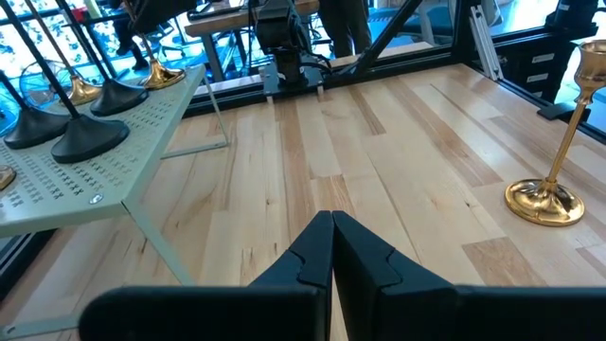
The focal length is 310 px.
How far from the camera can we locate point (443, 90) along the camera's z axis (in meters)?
0.582

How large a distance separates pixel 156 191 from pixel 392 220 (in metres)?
0.349

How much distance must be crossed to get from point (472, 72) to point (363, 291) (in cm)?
68.7

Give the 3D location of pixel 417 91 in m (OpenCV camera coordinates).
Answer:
(0.219, -0.161, 0.597)

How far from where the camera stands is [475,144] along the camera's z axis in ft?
1.409

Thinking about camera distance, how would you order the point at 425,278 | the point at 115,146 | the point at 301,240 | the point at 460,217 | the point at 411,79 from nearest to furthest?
the point at 425,278 < the point at 301,240 < the point at 115,146 < the point at 460,217 < the point at 411,79

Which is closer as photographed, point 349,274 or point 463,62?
point 349,274

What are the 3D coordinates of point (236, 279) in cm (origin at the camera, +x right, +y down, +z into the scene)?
(-7.1, 11.0, 31.7)

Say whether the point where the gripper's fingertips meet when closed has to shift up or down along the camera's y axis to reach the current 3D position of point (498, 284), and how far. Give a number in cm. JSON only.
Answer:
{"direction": "down", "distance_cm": 7.8}

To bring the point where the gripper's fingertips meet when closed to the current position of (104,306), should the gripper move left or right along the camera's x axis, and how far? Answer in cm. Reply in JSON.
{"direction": "left", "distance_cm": 3.3}

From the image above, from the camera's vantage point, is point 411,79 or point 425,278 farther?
point 411,79

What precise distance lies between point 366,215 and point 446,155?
6.16 inches

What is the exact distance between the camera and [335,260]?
89 millimetres

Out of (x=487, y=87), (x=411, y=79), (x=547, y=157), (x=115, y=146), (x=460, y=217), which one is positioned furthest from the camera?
(x=411, y=79)

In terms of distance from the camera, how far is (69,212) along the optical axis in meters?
0.216

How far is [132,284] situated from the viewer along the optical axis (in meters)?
0.334

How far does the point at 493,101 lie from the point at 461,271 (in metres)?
0.363

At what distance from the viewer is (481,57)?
60.5 centimetres

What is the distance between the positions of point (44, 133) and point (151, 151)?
0.159 metres

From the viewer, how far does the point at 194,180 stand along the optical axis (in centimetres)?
47.7

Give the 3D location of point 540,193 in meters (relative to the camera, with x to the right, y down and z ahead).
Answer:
(0.246, 0.021, 0.317)

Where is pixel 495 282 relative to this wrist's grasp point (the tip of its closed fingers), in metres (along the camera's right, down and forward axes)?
(0.158, 0.077, 0.159)

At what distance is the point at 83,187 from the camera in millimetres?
239

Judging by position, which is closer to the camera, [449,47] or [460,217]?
[460,217]

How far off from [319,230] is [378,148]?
395mm

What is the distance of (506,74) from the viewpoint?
0.686 meters

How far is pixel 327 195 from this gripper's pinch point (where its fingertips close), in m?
0.289
